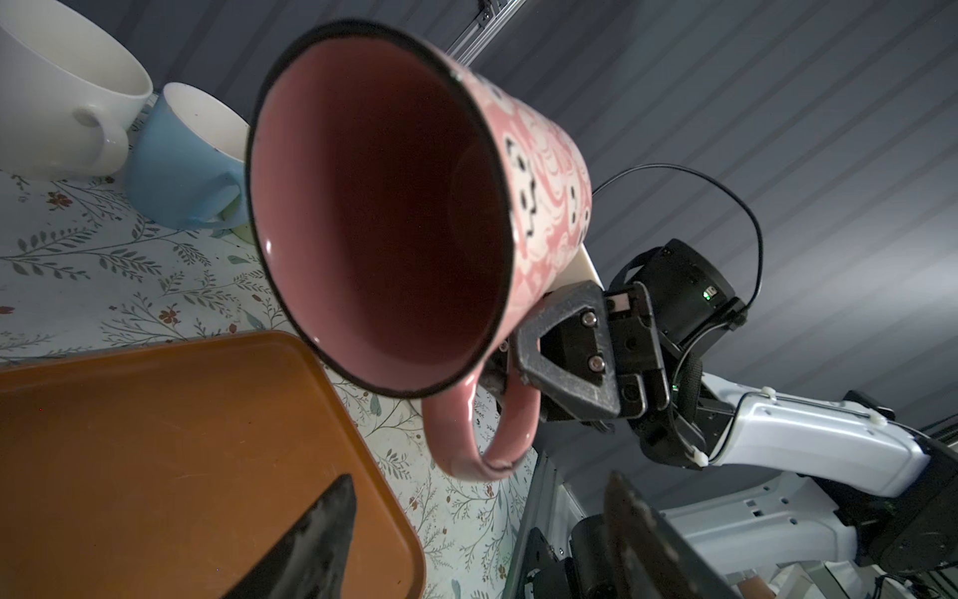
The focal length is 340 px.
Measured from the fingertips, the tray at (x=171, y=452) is 24.7 centimeters away.
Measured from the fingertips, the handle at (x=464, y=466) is 1.0 centimeters away.
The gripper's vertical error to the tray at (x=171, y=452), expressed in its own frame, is 9.8 centimeters down.
